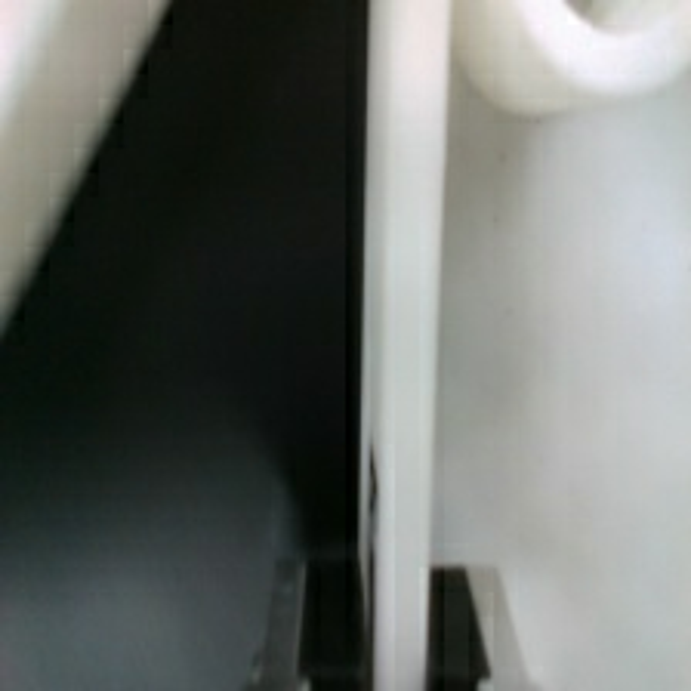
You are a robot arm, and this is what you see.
What's the z-distance of the surface at (177, 581) from the camera?
Answer:
Around 111 mm
How far does the surface at (100, 652) sit from the surface at (177, 581)?
Answer:
Around 20 mm
Estimate the distance from the camera to the surface at (100, 652).
Answer:
Around 111 mm
From the surface at (112, 562), how far is the surface at (103, 658)?
Answer:
Around 14 mm
how far away is the surface at (103, 658) from the camera in this shot
Answer:
Around 112 mm
